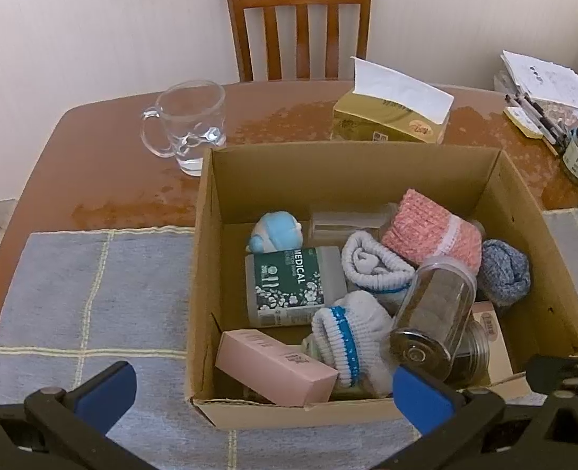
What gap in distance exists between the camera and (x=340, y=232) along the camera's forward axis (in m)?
0.35

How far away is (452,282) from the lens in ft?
0.85

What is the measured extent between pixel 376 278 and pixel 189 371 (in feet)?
0.53

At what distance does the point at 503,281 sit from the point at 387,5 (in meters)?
0.94

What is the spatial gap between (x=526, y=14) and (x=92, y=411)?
136.5 centimetres

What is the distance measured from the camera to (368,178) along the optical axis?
1.171ft

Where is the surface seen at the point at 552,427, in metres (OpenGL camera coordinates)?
(0.062, -0.042, -0.068)

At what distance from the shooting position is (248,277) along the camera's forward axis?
12.47 inches

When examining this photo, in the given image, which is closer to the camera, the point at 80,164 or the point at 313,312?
the point at 313,312

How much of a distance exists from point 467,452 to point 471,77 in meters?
1.31

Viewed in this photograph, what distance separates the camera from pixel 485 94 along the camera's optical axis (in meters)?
0.60

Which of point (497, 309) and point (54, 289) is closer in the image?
point (497, 309)

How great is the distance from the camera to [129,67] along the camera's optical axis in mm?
1013

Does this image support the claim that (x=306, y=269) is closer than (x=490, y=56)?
Yes

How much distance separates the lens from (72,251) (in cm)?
38.2

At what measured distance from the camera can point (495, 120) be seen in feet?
1.80

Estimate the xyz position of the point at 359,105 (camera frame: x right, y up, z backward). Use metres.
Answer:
(0.085, 0.154, -0.448)
